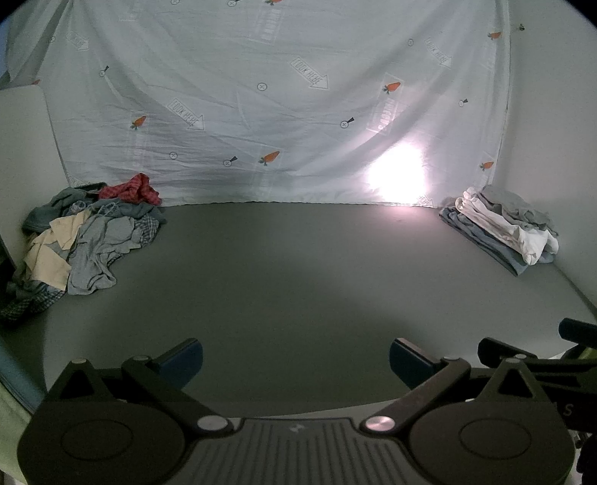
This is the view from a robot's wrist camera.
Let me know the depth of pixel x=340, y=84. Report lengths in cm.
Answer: approximately 82.9 cm
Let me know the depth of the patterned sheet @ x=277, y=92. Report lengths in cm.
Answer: approximately 82.4 cm
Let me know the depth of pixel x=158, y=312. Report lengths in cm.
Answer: approximately 49.1 cm
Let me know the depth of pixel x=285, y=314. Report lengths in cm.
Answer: approximately 51.4 cm
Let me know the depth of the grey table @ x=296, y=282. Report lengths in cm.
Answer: approximately 59.7 cm
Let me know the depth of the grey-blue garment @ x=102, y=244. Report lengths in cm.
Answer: approximately 59.0 cm
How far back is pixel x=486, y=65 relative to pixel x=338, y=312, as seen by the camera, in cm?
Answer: approximately 26.7 cm
